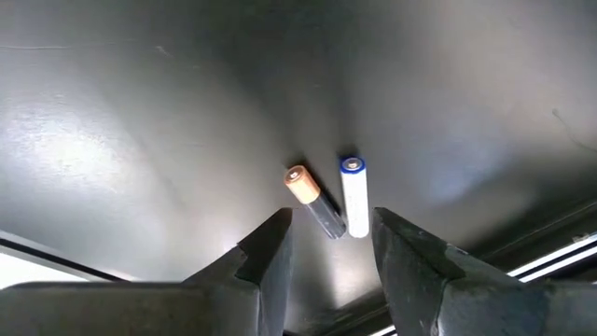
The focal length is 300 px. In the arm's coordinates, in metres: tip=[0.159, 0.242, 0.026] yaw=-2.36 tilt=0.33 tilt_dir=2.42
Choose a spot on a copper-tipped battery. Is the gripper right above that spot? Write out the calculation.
Copper-tipped battery: at (312, 200)
Going straight down, the gripper lands at: (322, 171)
Offset right in the picture ≈ -0.004 m
Offset up in the picture ≈ -0.007 m
Picture right, in the arm's axes = (cos(yaw), sin(yaw)) = (cos(-2.36), sin(-2.36)) = (-0.710, -0.704)
Picture up, in the arm's axes = (-sin(yaw), cos(yaw)) = (0.704, -0.710)
Move = offset right × picture right + offset up × picture up = -0.004 × (-0.710, -0.704) + (-0.007) × (0.704, -0.710) = (-0.002, 0.008) m
Target = tip + move = (0.159, 0.242) + (-0.002, 0.008) = (0.157, 0.250) m
Length of the move = √((-0.002)² + 0.008²) = 0.008 m
Lined up (within 0.02 m)? 0.008 < 0.02, so yes
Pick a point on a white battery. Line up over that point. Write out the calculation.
White battery: at (354, 195)
Going straight down, the gripper lands at: (322, 171)
Offset right in the picture ≈ 0.013 m
Offset up in the picture ≈ -0.006 m
Picture right, in the arm's axes = (cos(yaw), sin(yaw)) = (cos(-2.36), sin(-2.36)) = (-0.710, -0.704)
Picture up, in the arm's axes = (-sin(yaw), cos(yaw)) = (0.704, -0.710)
Move = offset right × picture right + offset up × picture up = 0.013 × (-0.710, -0.704) + (-0.006) × (0.704, -0.710) = (-0.013, -0.005) m
Target = tip + move = (0.159, 0.242) + (-0.013, -0.005) = (0.146, 0.237) m
Length of the move = √((-0.013)² + (-0.005)²) = 0.014 m
Already lined up (within 0.02 m)? 0.014 < 0.02, so yes
